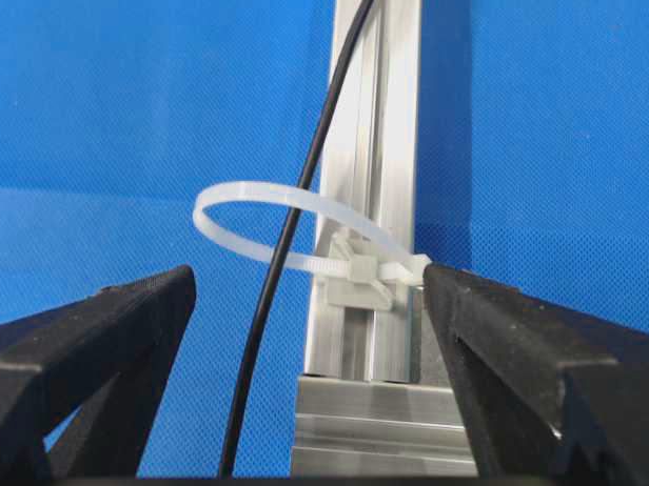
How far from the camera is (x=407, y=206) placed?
206 mm

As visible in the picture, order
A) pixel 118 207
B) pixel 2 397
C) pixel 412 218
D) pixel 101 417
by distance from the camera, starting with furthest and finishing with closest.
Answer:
1. pixel 118 207
2. pixel 412 218
3. pixel 101 417
4. pixel 2 397

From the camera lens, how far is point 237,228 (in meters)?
0.232

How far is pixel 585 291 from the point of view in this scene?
0.223 meters

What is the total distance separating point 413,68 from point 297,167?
0.170ft

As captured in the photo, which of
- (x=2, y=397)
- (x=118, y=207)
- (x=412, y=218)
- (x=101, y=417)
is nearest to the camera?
(x=2, y=397)

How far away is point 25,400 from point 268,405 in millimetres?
136

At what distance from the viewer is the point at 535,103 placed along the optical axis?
251mm

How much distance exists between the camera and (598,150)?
24.4cm

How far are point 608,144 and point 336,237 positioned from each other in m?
0.114

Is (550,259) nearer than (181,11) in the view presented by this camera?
Yes

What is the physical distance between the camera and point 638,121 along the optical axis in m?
0.248

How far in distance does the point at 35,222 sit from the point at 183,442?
9.3 centimetres

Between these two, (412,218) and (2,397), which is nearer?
(2,397)

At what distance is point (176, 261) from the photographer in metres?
0.228

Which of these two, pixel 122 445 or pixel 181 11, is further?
pixel 181 11

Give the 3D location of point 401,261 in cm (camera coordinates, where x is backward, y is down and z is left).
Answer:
(-18.1, 0.5, -2.0)

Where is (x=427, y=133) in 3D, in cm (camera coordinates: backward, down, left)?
(-24.7, -4.0, -3.7)

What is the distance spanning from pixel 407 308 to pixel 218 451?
0.235ft

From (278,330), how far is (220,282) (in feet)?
0.084

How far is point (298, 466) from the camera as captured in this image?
0.176 metres

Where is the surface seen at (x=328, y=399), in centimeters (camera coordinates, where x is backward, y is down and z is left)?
(-18.4, 4.2, -0.1)

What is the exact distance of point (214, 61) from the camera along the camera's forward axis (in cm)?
26.0
